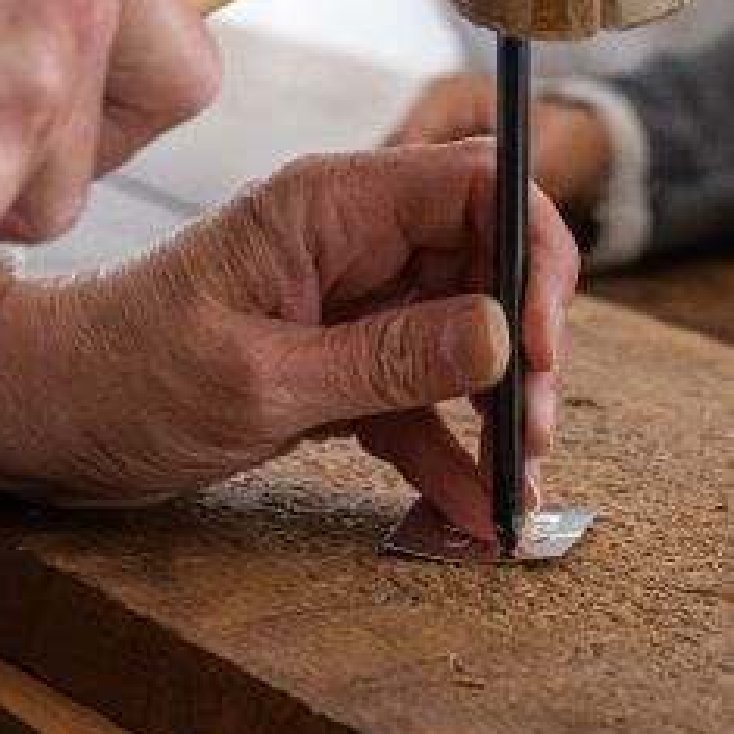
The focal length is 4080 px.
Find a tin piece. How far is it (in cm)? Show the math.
Location: (463, 548)
Endpoints: (385, 541), (598, 516)
Size in pixels = √((598 - 385)² + (541 - 516)²) = 214 px
True size ≈ 5.2 cm
Distance = focal length × true size / size in pixels = 4080 × 5.2 / 214 = 99.1 cm
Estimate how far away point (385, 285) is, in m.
1.026
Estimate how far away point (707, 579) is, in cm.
95.8
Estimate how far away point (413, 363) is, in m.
0.980
